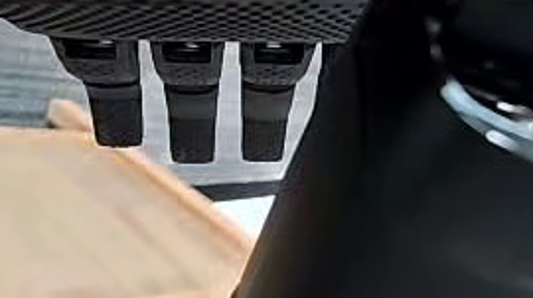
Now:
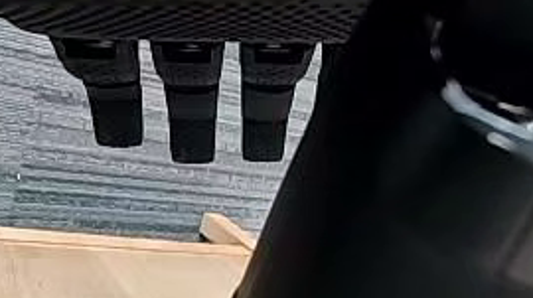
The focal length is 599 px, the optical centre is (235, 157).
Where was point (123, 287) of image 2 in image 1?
out of view
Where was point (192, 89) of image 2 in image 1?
on the gripper
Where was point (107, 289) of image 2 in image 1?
out of view
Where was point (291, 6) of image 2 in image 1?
on the gripper
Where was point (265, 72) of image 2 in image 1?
on the gripper
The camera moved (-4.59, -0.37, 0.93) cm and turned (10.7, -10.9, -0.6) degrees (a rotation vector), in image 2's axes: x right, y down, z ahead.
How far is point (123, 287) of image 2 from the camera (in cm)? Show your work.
Same point in image 1: out of view, so can't triangulate
Depth ≈ 48.5 cm
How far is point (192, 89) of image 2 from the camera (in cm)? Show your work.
Same point in image 1: it moves with the camera, so can't triangulate
Depth ≈ 18.3 cm
